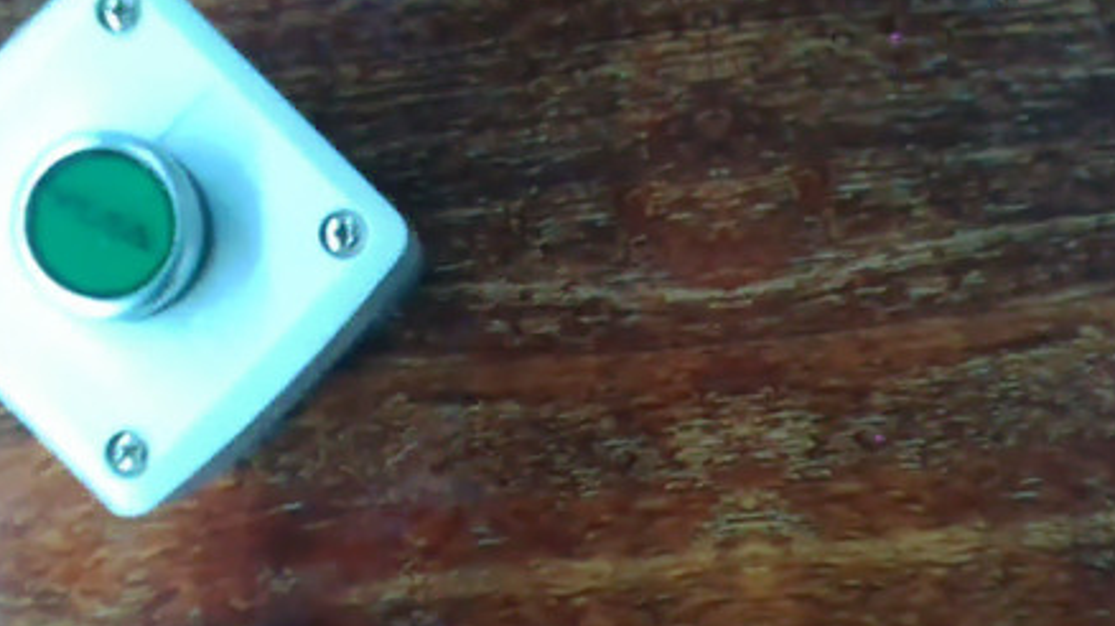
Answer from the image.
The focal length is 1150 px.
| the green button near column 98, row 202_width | 0.02 m |
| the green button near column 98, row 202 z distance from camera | 0.18 m |
